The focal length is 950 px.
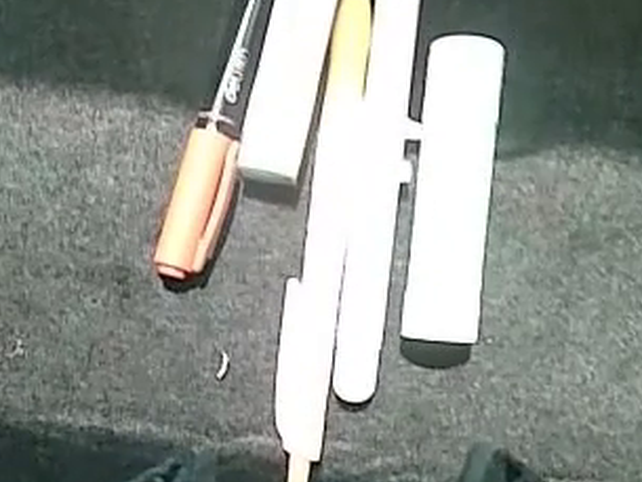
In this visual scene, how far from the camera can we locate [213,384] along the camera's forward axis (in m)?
0.263

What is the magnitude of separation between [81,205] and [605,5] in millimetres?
156

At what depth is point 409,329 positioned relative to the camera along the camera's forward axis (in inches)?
10.20

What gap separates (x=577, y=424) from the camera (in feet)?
0.868

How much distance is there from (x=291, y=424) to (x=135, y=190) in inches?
3.10

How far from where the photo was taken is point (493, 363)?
265mm

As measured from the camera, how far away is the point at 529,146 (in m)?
0.271

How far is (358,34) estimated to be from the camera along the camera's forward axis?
0.884ft

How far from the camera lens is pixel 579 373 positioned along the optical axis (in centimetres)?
26.6

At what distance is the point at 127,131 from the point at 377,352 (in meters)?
0.094

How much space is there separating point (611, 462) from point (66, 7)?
0.650 feet

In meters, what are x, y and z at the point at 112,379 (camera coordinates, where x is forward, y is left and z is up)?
(0.262, 0.058, -0.039)

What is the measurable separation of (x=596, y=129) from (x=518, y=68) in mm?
28

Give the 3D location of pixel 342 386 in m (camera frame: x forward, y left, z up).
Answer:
(0.258, -0.006, -0.040)

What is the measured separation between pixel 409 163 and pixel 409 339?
0.049m

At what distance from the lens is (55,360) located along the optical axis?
26.2 centimetres

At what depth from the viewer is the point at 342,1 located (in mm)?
272

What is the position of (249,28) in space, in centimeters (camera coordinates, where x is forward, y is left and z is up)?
(26.8, 2.0, 5.8)
